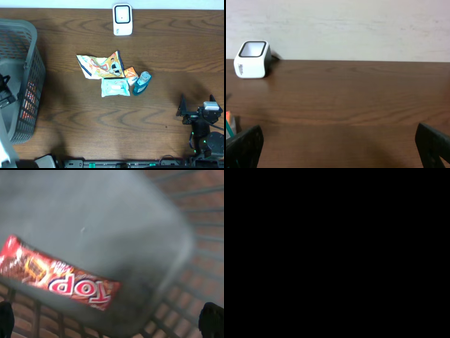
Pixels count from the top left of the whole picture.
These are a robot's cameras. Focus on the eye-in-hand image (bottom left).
Relative to the jaws, the side-to-side position of the red candy bar at [52, 275] is 7 cm left.
For the fingertips to be even with the red candy bar at [52, 275], the arm must advance 15 cm.
